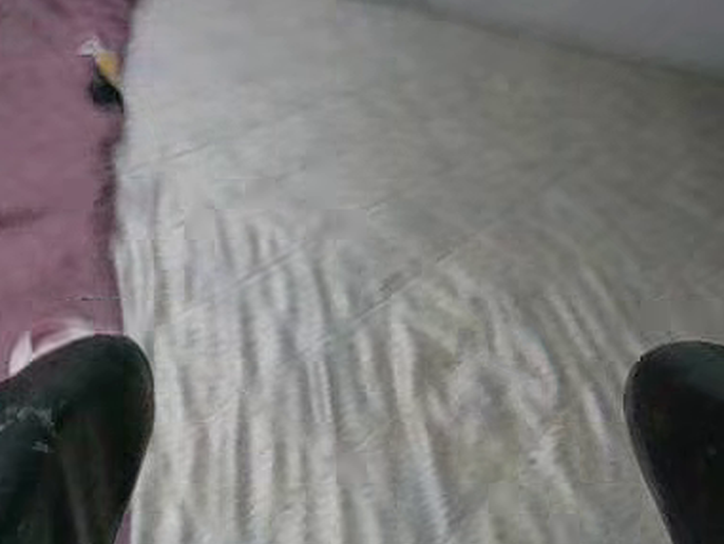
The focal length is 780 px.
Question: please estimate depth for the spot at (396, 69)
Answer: 117.3 centimeters

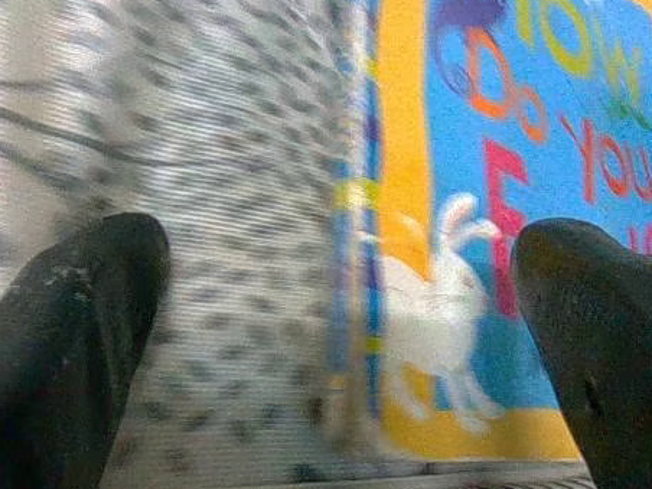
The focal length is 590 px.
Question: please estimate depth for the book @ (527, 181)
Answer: 15.3 centimeters

